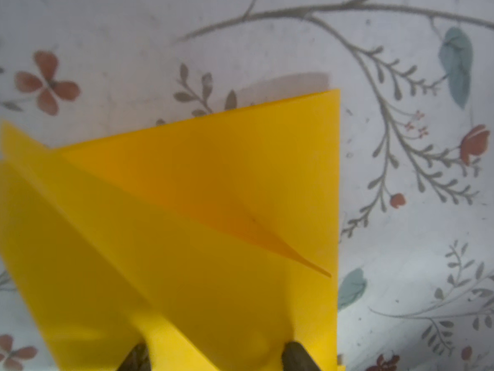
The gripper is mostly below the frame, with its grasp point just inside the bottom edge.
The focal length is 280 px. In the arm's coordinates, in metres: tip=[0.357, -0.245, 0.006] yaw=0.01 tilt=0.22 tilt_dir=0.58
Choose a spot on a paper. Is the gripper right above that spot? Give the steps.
Paper: at (190, 233)
Going straight down, the gripper lands at: (215, 352)
Error right in the image ≈ -0.008 m
Error up in the image ≈ 0.044 m
Image right, in the arm's axes = (cos(yaw), sin(yaw)) = (cos(0.01), sin(0.01)) = (1.000, 0.010)
Image up, in the arm's axes = (-sin(yaw), cos(yaw)) = (-0.010, 1.000)
Move = error right × image right + error up × image up = -0.008 × (1.000, 0.010) + 0.044 × (-0.010, 1.000) = (-0.008, 0.044) m
Target = tip + move = (0.357, -0.245) + (-0.008, 0.044) = (0.349, -0.201) m
Distance to move = √((-0.008)² + 0.044²) = 0.045 m
Lined up (within 0.02 m)? 0.045 ≥ 0.02, so no
